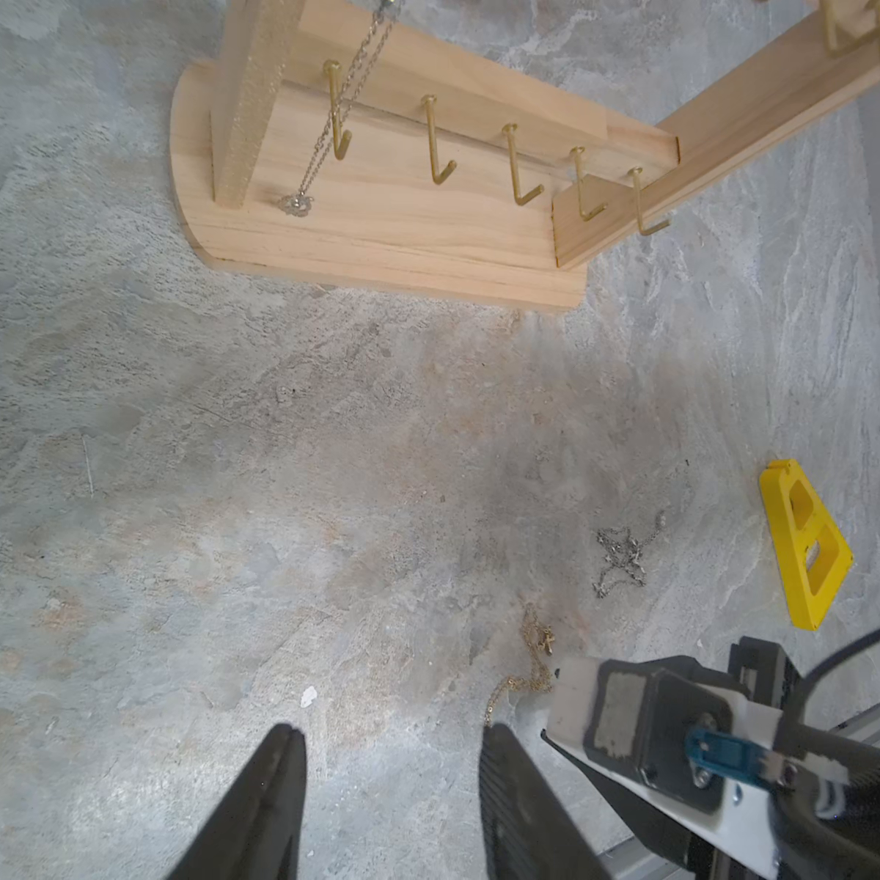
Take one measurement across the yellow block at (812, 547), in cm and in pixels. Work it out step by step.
Physical size ≈ 12.4 cm
Opposite edges: (791, 460), (827, 609)
Size in pixels = √((827 - 791)² + (609 - 460)²) = 153 px
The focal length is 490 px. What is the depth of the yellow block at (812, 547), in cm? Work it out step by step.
Distance from the camera = focal length × physical size / size in pixels = 490 × 12.4 / 153 = 39.7 cm
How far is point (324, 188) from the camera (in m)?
0.238
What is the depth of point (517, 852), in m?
0.066
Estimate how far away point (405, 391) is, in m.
0.265
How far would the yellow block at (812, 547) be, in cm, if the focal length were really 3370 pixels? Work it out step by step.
Distance from the camera = focal length × physical size / size in pixels = 3370 × 12.4 / 153 = 273.1 cm
